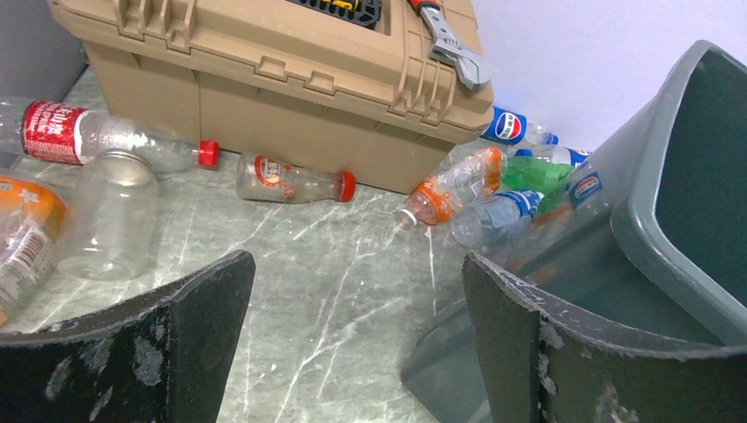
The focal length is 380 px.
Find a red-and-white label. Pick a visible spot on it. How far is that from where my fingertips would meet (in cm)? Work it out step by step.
Where the fingertips would meet: at (356, 258), depth: about 14.9 cm
Red-and-white label: at (53, 140), depth: about 39.2 cm
Forward = object depth - fingertip depth = 39.2 - 14.9 = 24.3 cm
Right of the fingertips: about -32.7 cm
Down from the fingertips: about -9.4 cm
Distance = sqrt(forward^2 + right^2 + down^2) = sqrt(24.3^2 + (-32.7)^2 + (-9.4)^2) = 41.8 cm
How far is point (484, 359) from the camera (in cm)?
12.2
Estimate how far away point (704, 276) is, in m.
0.14
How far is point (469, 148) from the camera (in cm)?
69.5
